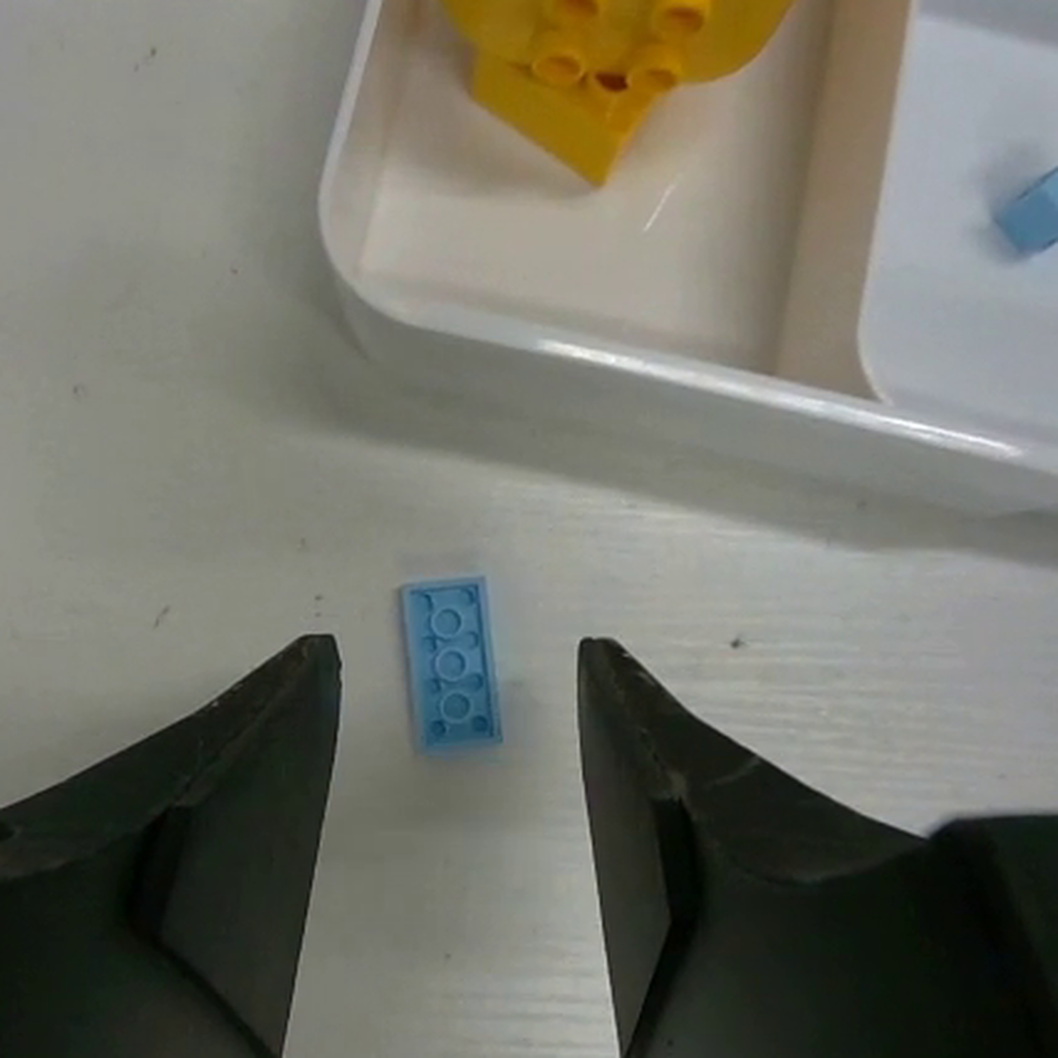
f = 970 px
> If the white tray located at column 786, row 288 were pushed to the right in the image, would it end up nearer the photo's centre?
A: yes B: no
B
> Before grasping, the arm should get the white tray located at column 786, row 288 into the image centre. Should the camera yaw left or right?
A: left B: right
B
